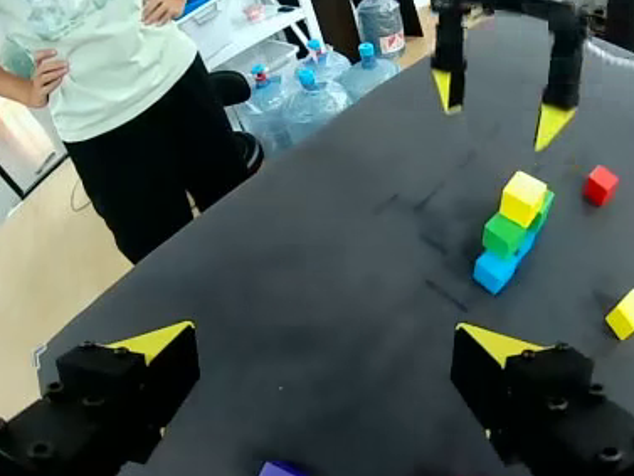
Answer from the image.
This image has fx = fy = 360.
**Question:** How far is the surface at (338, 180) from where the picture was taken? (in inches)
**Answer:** ~17.5 in

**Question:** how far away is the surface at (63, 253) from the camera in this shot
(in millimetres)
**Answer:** ~1789 mm

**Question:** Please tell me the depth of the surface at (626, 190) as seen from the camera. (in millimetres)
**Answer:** ~303 mm

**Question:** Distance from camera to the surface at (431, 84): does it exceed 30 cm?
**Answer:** yes

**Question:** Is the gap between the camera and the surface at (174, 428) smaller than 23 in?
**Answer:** yes

